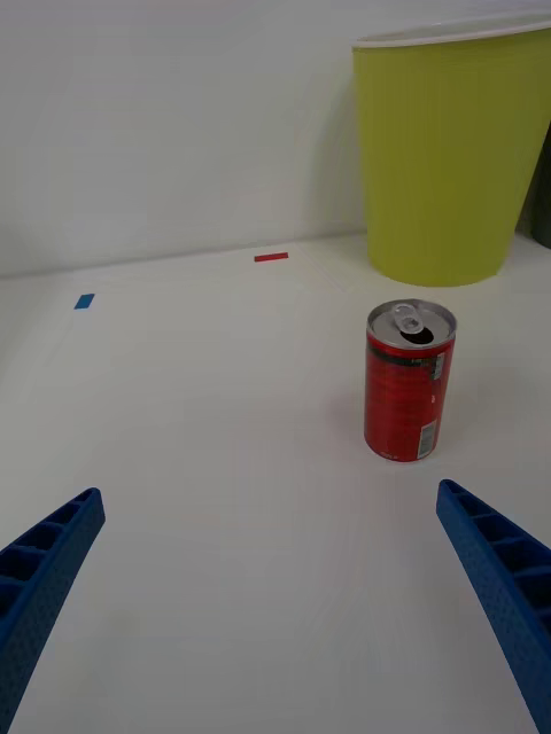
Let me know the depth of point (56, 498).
31.4 centimeters

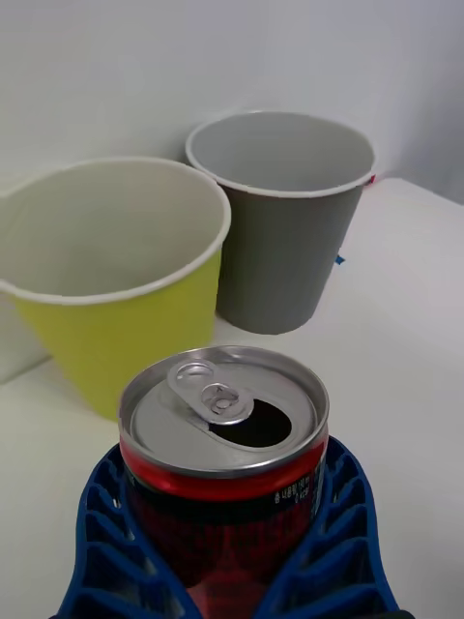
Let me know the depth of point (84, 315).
25.9 centimeters

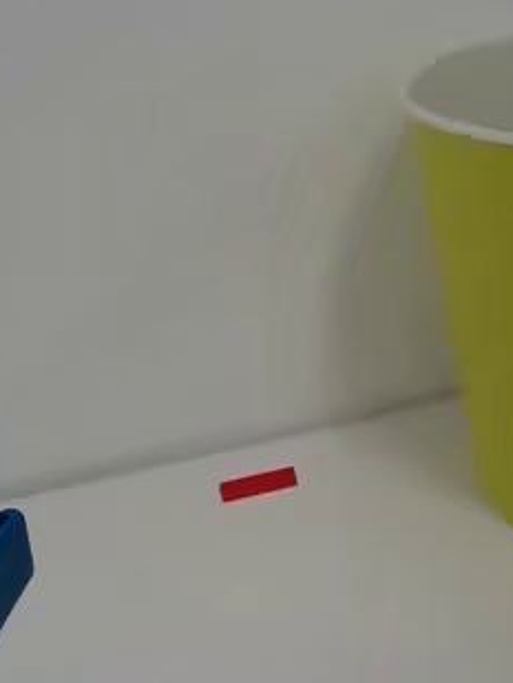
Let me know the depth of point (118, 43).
43.2 centimeters

